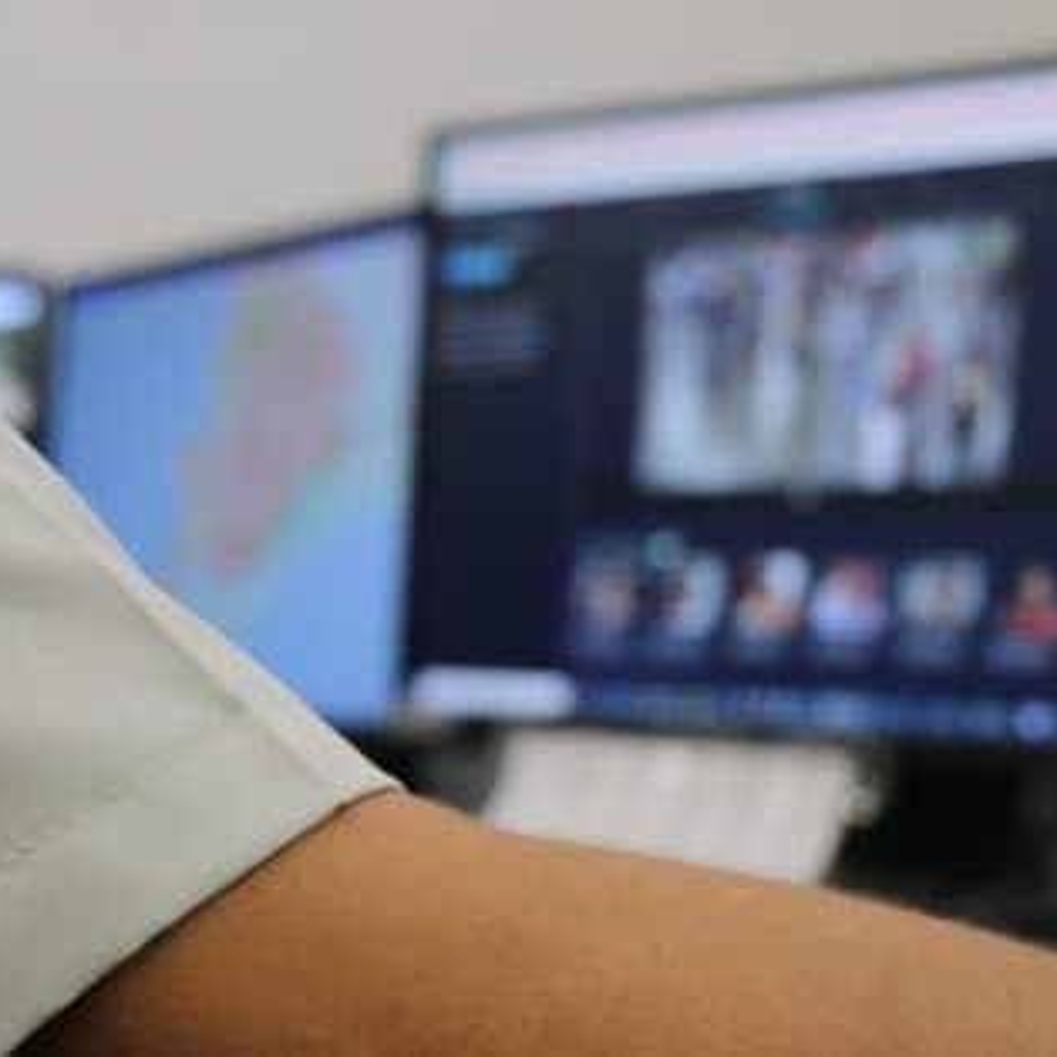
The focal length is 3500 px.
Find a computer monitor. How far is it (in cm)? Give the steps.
Location: (257, 442)
Opposite edges: (203, 260), (345, 725)
Size in the image = √((345 − 203)² + (725 − 260)²) = 486 px
Actual size ≈ 31.0 cm
Distance from the camera = focal length × actual size ÷ size in the image = 3500 × 31.0 ÷ 486 = 223.3 cm
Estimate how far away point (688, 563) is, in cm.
191.2
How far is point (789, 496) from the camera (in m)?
1.873
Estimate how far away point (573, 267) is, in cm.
200.2
